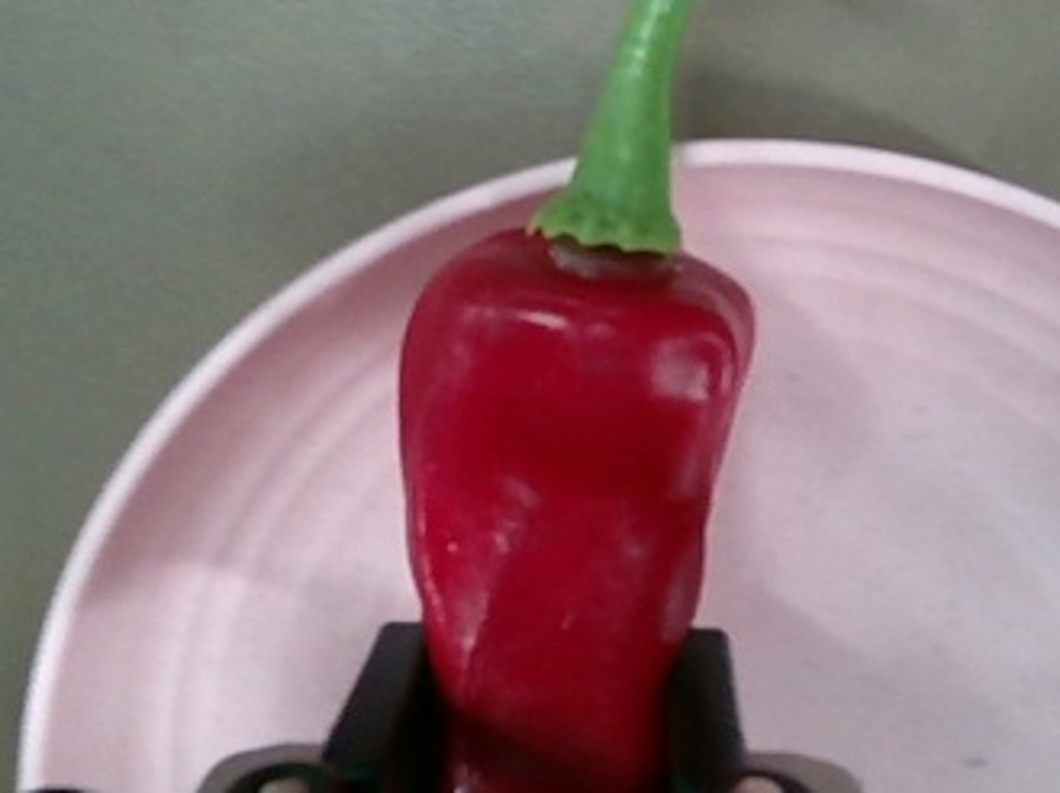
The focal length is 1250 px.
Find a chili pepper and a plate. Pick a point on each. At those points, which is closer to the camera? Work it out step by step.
Chili pepper: at (571, 372), depth ≈ 13.2 cm
Plate: at (1058, 552), depth ≈ 17.5 cm
Comparison: 13.2 < 17.5
Closer: chili pepper
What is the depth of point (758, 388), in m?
0.176
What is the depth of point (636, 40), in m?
0.149
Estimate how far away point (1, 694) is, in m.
0.197
